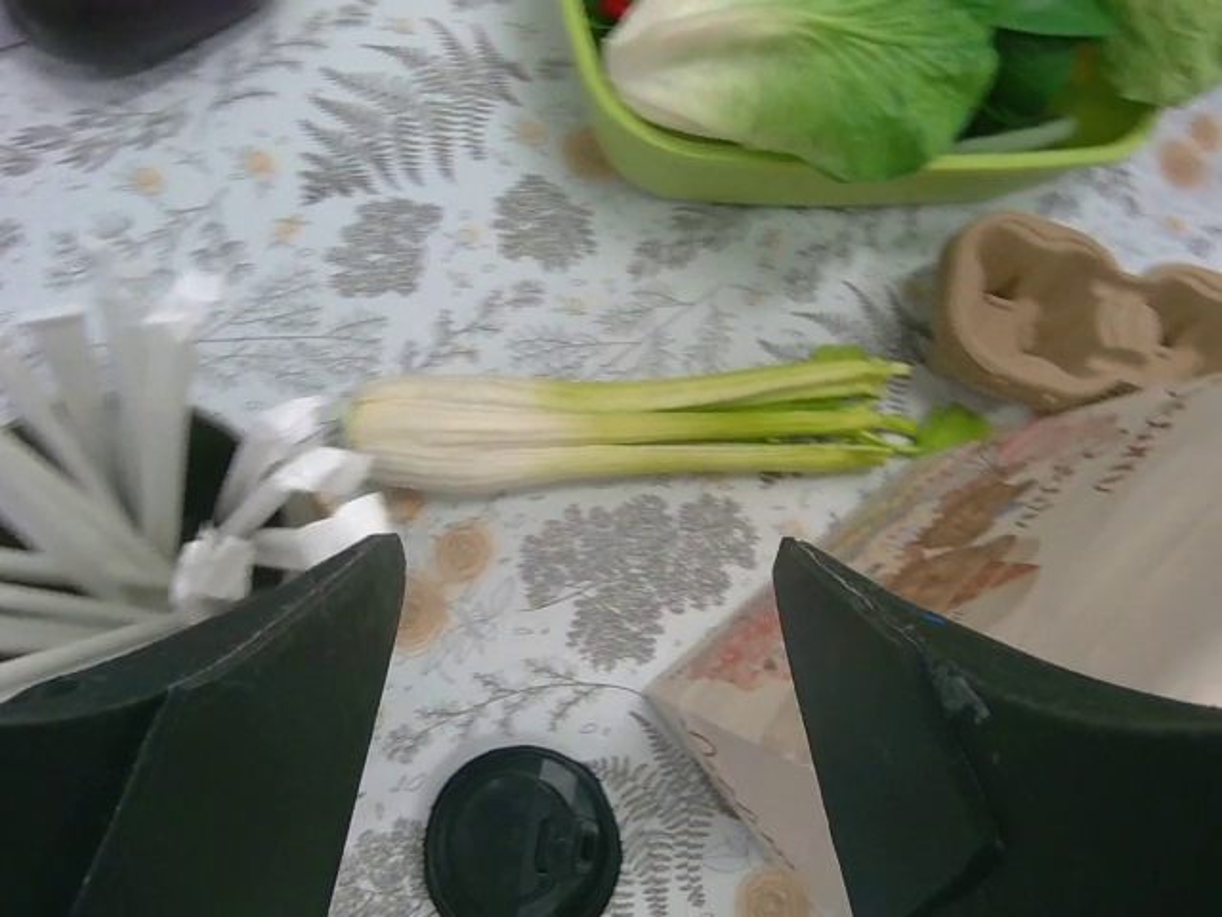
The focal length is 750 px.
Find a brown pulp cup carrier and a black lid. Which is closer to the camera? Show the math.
Brown pulp cup carrier: at (1041, 323), depth ≈ 44.9 cm
Black lid: at (524, 835), depth ≈ 35.5 cm
Comparison: 35.5 < 44.9
Closer: black lid
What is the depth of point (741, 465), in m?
0.404
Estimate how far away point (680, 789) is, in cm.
38.0
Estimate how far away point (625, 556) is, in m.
0.401
